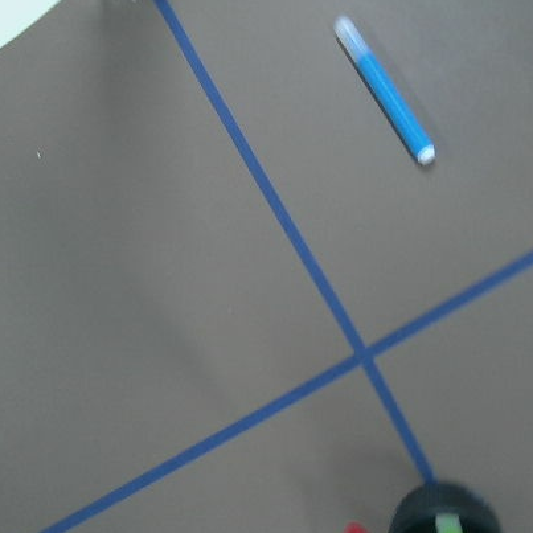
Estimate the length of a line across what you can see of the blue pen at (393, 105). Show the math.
Actual span: about 14.1 cm
Edge pixels: (338, 18), (430, 162)
Apparent span = sqrt((430 - 338)^2 + (162 - 18)^2) = 171 px
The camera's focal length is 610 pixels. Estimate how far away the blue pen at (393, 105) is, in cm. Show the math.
Distance = focal length * actual span / apparent span = 610 * 14.1 / 171 = 50.3 cm
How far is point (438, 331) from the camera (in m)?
0.472
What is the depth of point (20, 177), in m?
0.541
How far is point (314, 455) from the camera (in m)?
0.478
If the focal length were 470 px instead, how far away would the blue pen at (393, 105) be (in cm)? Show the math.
Distance = focal length * actual span / apparent span = 470 * 14.1 / 171 = 38.8 cm
